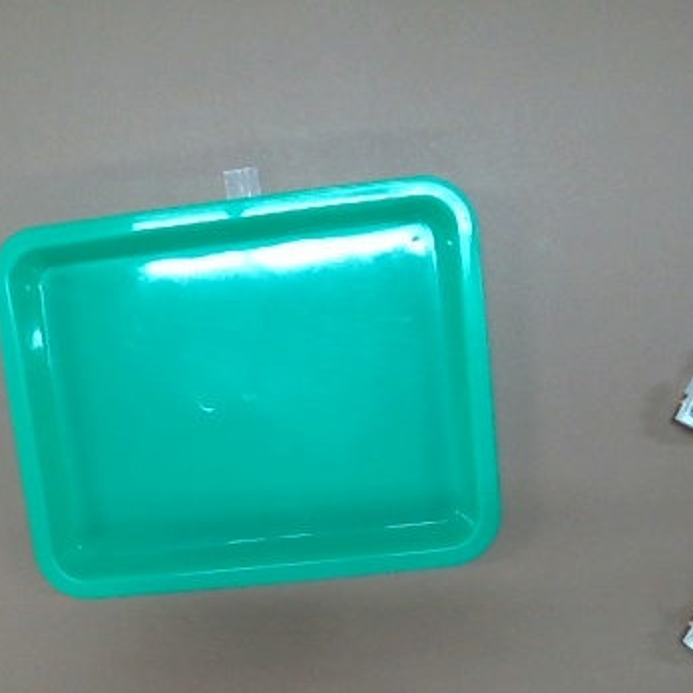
Q: Does the green tray stretch wider than 20 centimetres? Answer yes or no.
A: yes
